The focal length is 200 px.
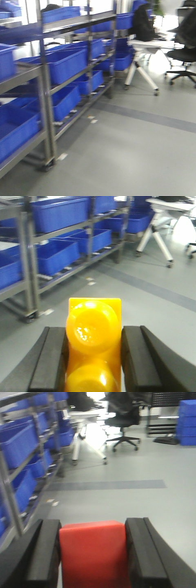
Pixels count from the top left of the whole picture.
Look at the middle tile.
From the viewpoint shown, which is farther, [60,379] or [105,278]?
[105,278]

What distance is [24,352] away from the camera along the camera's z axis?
1347 millimetres

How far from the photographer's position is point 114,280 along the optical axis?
2190 millimetres

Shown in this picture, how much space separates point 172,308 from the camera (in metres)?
1.868

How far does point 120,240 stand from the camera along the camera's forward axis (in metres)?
2.371

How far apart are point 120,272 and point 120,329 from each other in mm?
2277

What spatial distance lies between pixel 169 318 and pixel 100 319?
177.3cm

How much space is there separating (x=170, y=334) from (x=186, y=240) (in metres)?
2.302

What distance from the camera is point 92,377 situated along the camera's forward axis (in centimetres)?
9.1

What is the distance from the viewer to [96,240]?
2.071m

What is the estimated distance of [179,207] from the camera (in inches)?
83.51

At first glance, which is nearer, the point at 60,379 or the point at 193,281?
the point at 60,379

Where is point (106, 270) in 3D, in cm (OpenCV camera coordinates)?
(10.2, -27.0, 235.1)

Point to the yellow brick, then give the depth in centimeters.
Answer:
(93,318), 9.6 centimeters

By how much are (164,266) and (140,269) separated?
1.179 feet

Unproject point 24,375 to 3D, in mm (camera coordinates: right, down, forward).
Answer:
(-28, 30, 77)

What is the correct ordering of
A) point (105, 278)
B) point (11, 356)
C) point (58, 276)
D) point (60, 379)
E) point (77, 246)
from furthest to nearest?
point (105, 278), point (77, 246), point (58, 276), point (11, 356), point (60, 379)

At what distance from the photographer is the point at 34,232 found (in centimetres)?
134.2
